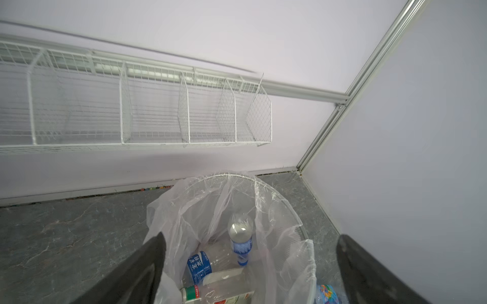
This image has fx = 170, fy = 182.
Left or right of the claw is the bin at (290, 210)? Right
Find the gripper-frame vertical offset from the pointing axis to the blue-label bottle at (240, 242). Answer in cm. 25.9 centimeters down
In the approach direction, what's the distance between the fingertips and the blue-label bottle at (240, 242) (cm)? 19.5 centimeters
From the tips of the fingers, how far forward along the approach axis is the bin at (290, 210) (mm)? 198 millimeters
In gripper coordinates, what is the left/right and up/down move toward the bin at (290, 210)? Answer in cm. 9.2 centimeters right and 17.3 centimeters down
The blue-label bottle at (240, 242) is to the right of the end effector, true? Nope
